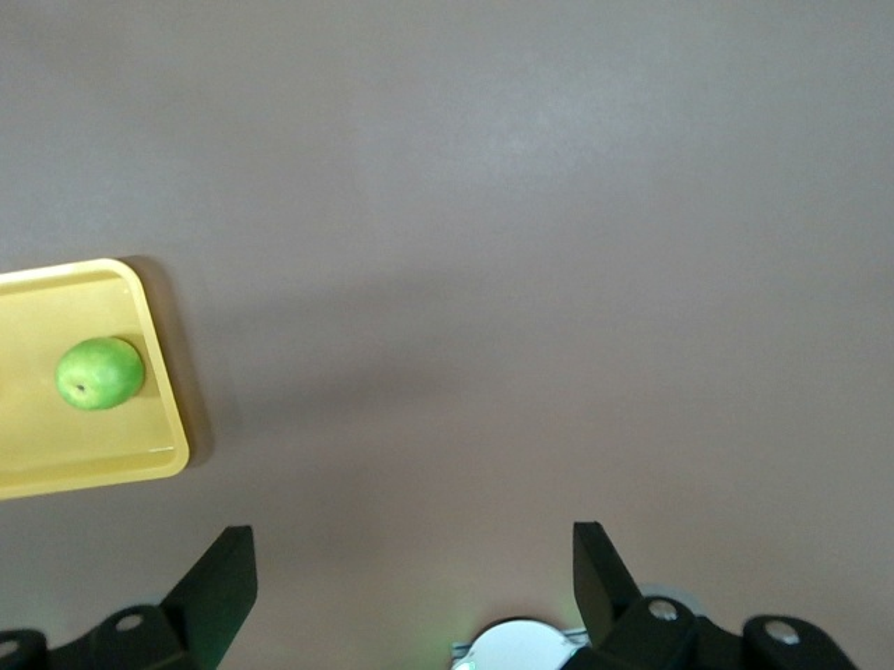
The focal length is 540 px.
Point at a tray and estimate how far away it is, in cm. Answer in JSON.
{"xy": [57, 447], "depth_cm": 66.4}
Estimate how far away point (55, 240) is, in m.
0.603
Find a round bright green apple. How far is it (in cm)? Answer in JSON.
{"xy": [101, 373], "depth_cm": 57.0}
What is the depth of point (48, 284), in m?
0.600
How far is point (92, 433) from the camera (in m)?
0.659
